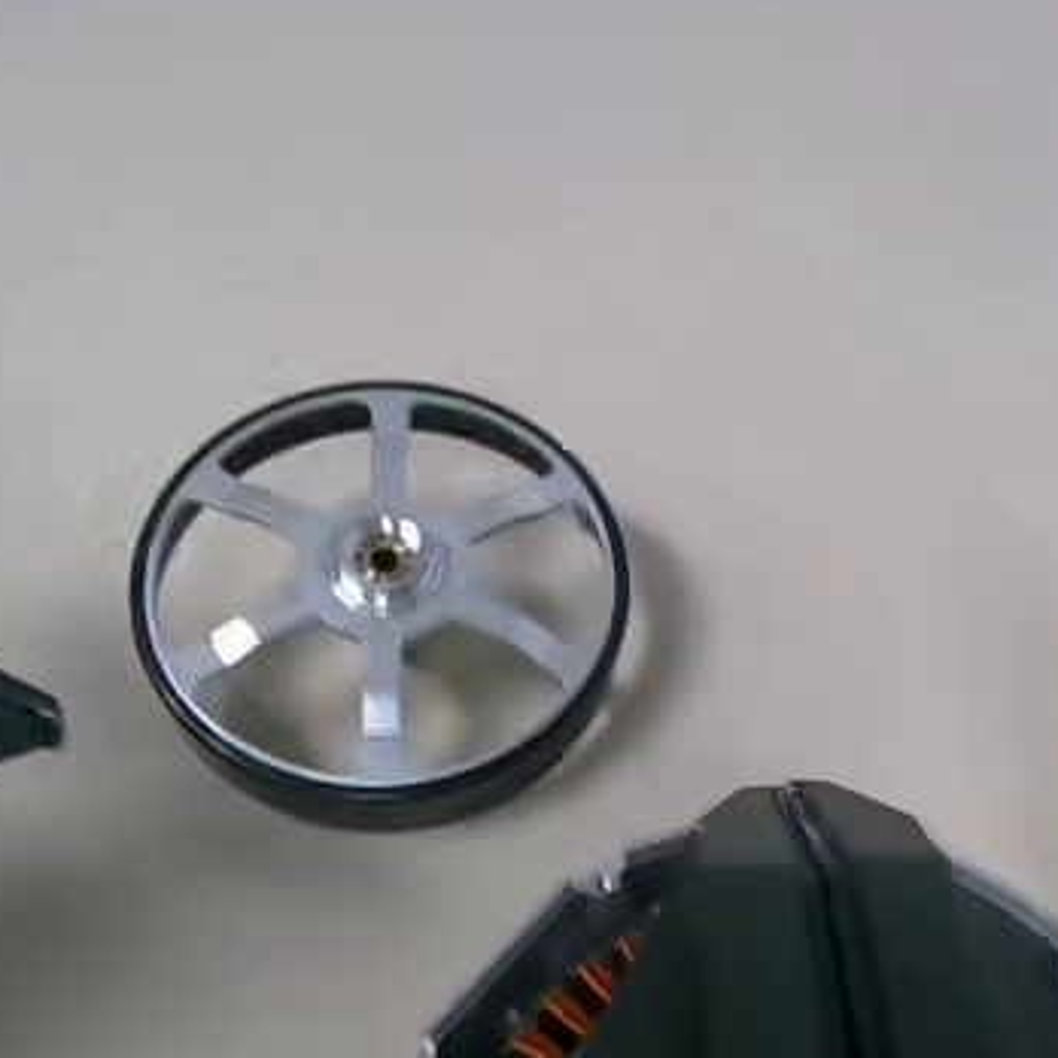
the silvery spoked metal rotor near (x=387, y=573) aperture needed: 81 mm
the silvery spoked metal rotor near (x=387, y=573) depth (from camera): 196 mm
